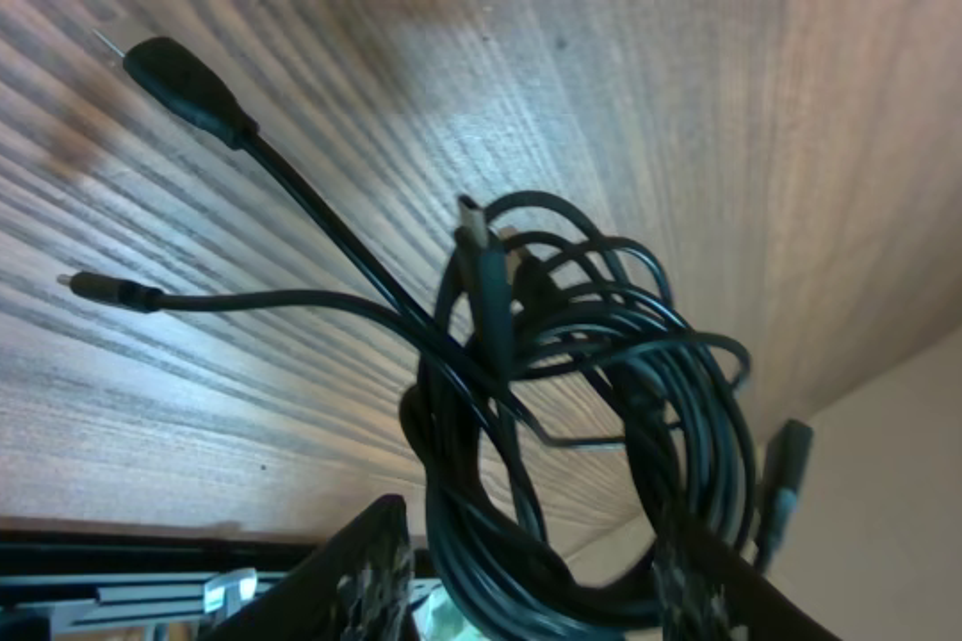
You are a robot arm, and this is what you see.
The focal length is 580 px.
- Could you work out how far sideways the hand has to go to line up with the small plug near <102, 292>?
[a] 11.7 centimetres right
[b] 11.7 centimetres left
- [b]
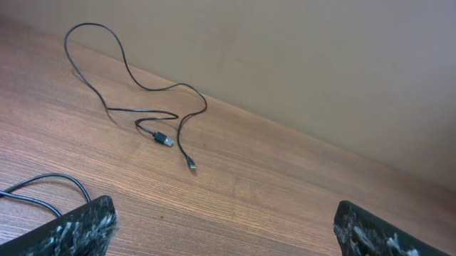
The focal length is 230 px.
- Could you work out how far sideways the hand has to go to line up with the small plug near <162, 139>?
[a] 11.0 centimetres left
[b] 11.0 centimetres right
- [a]
